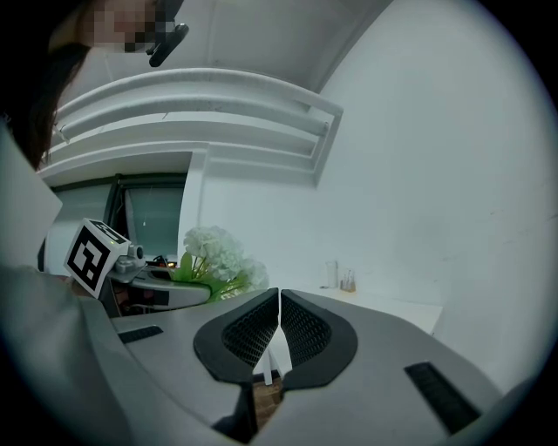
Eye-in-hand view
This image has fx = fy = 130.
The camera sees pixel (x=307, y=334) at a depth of 69 millimeters.
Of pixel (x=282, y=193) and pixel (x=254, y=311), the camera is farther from pixel (x=282, y=193).
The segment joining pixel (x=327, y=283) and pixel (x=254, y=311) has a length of 965 millimeters.
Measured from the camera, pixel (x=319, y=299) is 91 millimeters away.
